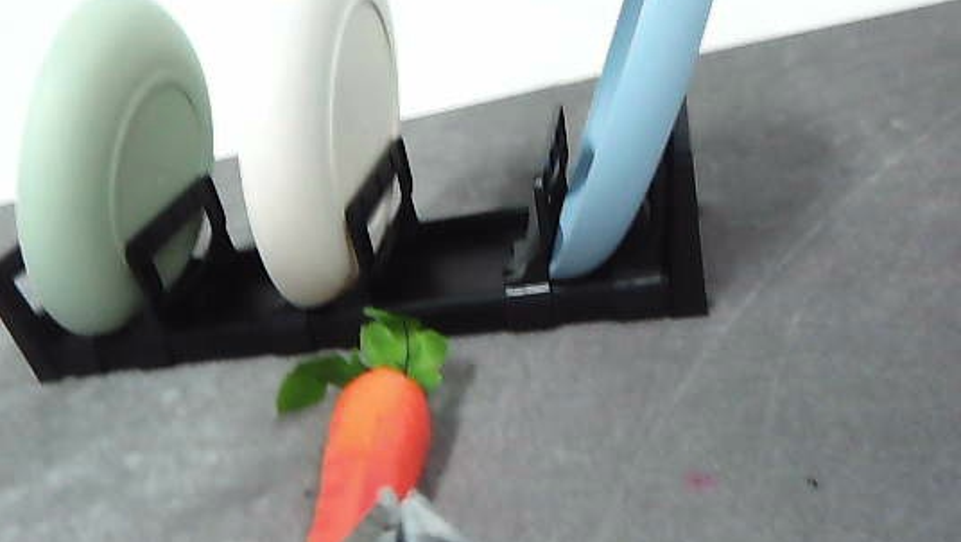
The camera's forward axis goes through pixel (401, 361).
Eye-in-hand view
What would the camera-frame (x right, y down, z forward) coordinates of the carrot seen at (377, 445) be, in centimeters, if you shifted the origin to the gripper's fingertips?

[-0.9, 0.7, 18.0]

